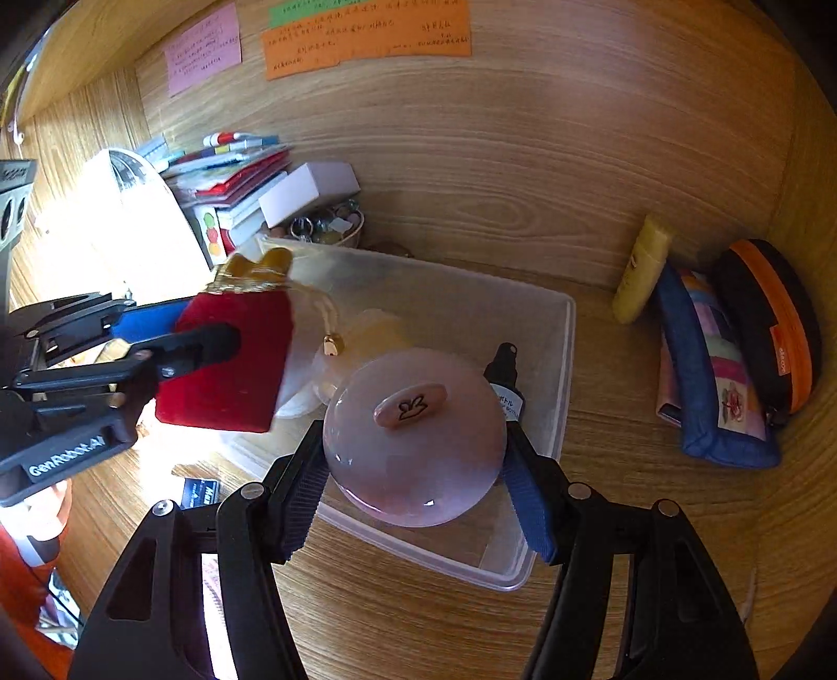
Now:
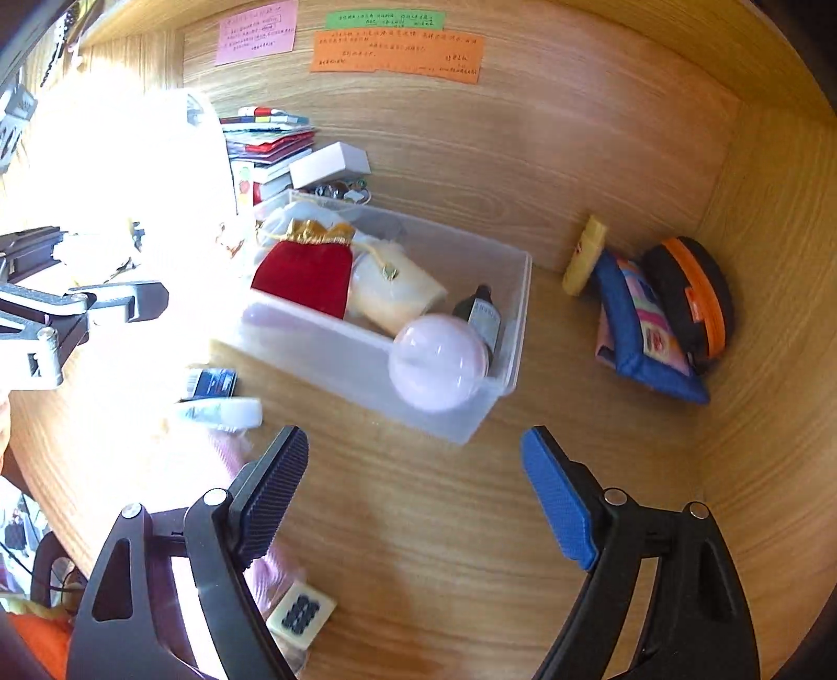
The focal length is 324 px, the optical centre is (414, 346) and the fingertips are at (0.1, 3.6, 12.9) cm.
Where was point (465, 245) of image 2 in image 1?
[479, 290]
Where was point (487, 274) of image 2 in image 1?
[512, 328]
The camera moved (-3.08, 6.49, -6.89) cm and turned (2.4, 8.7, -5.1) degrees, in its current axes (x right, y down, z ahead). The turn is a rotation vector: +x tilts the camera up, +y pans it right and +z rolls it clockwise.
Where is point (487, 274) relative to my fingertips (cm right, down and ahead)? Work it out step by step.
In image 1: (512, 328)
Lens distortion: small
Without the rotation = (512, 328) rotated by (-2.4, -8.7, 5.1) degrees = (461, 348)
Disparity in y = 348 - 274 = 74 px
Pixels from centre = 348 - 346 = 2 px
Depth = (focal length × move down - pixels from centre × move ahead) / disparity = (324 × 6.49 - 2 × (-6.89)) / 74 = (2102.76 - (-13.78)) / 74 = 2116.54 / 74 = 28.6 cm
Right of the camera ≈ 6.7 cm
Down from the camera ≈ -6.5 cm
From the fingertips = (right, down, depth) - fingertips = (6.7, -6.5, 28.6) - (0.1, 3.6, 12.9) = (6.6, -10.1, 15.7) cm
Between the fingers? no
